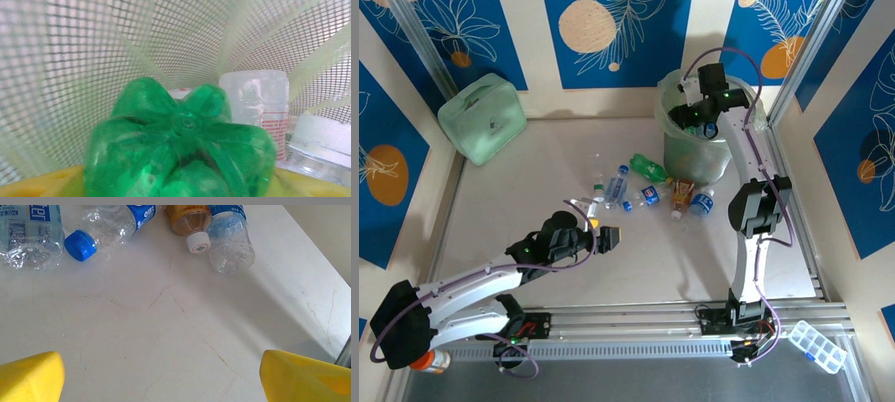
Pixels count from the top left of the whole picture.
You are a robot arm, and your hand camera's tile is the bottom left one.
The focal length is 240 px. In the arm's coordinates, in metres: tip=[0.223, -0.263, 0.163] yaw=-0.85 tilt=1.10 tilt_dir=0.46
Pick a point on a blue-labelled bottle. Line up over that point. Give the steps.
Blue-labelled bottle: pixel (122, 214)
Where the gripper would land: (84, 401)
Offset right in the image ≈ 0.001 m
Offset up in the image ≈ 0.175 m
Image right, in the arm's axes = (cos(yaw), sin(yaw)) = (cos(-0.85), sin(-0.85)) = (0.660, -0.751)
Image up, in the arm's axes = (-sin(yaw), cos(yaw)) = (0.751, 0.660)
Move = offset right × image right + offset up × image up = 0.001 × (0.660, -0.751) + 0.175 × (0.751, 0.660) = (0.132, 0.115) m
Goal = tip + move = (0.223, -0.263) + (0.132, 0.115) = (0.355, -0.148) m
Distance to move = √(0.132² + 0.115²) = 0.175 m
Lined up to begin with (within 0.02 m)? 0.175 ≥ 0.02, so no
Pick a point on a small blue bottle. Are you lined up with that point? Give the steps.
Small blue bottle: pixel (229, 232)
Where the gripper would land: (84, 401)
Offset right in the image ≈ 0.157 m
Offset up in the image ≈ 0.214 m
Image right, in the arm's axes = (cos(yaw), sin(yaw)) = (cos(-0.85), sin(-0.85)) = (0.660, -0.751)
Image up, in the arm's axes = (-sin(yaw), cos(yaw)) = (0.751, 0.660)
Move = offset right × image right + offset up × image up = 0.157 × (0.660, -0.751) + 0.214 × (0.751, 0.660) = (0.264, 0.023) m
Goal = tip + move = (0.223, -0.263) + (0.264, 0.023) = (0.487, -0.240) m
Distance to move = √(0.264² + 0.023²) = 0.265 m
Lined up (within 0.02 m)? 0.265 ≥ 0.02, so no
